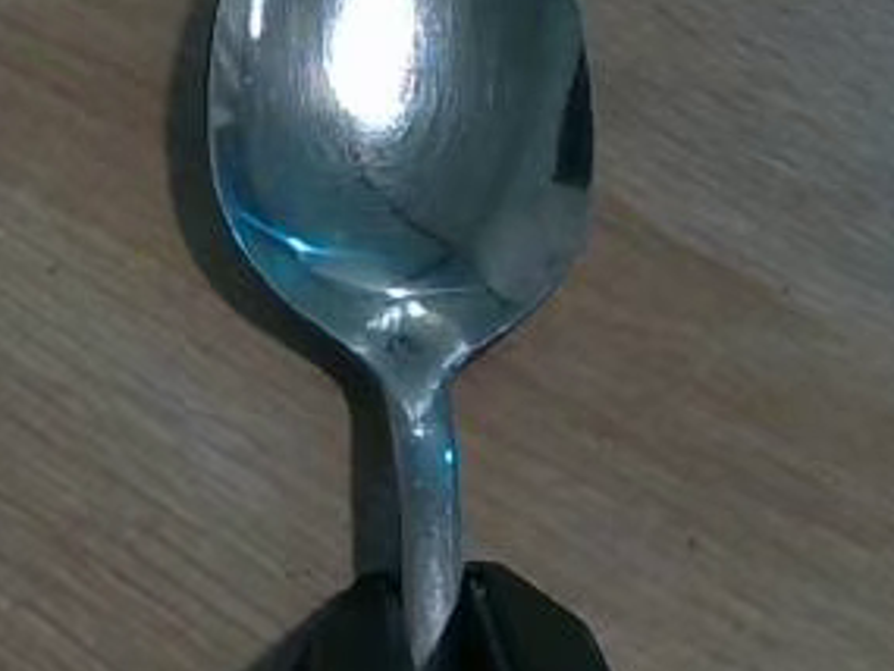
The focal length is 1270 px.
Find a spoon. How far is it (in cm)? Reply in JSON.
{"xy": [399, 101], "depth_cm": 10.9}
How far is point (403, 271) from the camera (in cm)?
10.6
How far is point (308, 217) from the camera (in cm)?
10.6
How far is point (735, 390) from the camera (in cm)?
11.2
